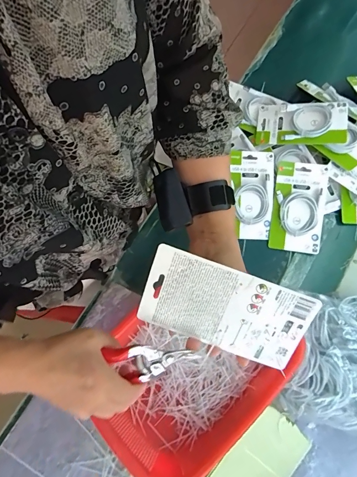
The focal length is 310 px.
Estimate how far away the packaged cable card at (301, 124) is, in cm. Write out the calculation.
Edges: (256, 124), (347, 123)
Real size ≈ 19.4 cm
Size in the image = √((347 − 256)² + (124 − 123)²) = 91 px
Depth = focal length × real size / size in the image = 310 × 19.4 / 91 = 66.1 cm
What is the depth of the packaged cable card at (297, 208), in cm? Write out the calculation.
Edges: (304, 163), (293, 251)
Real size ≈ 18.1 cm
Size in the image = √((304 − 293)² + (251 − 163)²) = 89 px
Depth = focal length × real size / size in the image = 310 × 18.1 / 89 = 63.0 cm
